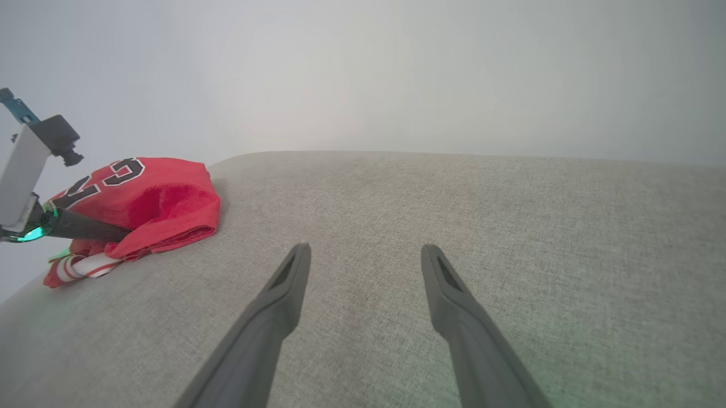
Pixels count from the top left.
In the real scene, the pale wall located at (397, 74) and the garment located at (164, 207) are separated by 35.9 centimeters, point to point.
Taking depth into account, the surface at (117, 282) and the surface at (55, 326) are 6.0 centimeters apart.
The picture puts the garment located at (164, 207) at a depth of 28.7 centimeters.
Seen from the camera, the pale wall located at (397, 74) lies at a depth of 42.9 centimeters.
The picture puts the surface at (55, 326) at a depth of 22.9 centimeters.
The z-distance from the camera to the surface at (554, 208) is 19.3 centimeters.
The Euclidean distance from the surface at (514, 235) to the surface at (554, 208) measures 4.2 centimeters.
